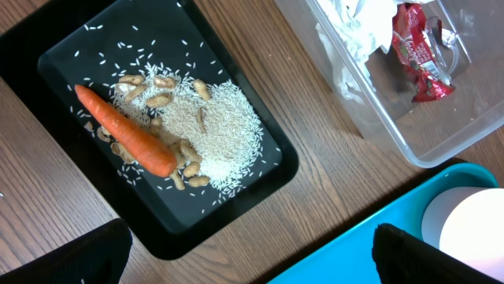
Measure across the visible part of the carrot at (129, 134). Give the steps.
Actual size ≈ 13.6 cm
Edges: (75, 86), (171, 171)
Size in pixels = sqrt((171 - 75)^2 + (171 - 86)^2) = 128 px
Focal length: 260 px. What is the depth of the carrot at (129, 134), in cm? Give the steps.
Distance = focal length * actual size / size in pixels = 260 * 13.6 / 128 = 27.6 cm
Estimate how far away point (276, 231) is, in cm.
31.9
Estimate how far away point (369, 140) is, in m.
0.311
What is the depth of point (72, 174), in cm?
29.3
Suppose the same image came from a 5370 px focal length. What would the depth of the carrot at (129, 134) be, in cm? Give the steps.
Distance = focal length * actual size / size in pixels = 5370 * 13.6 / 128 = 570.6 cm
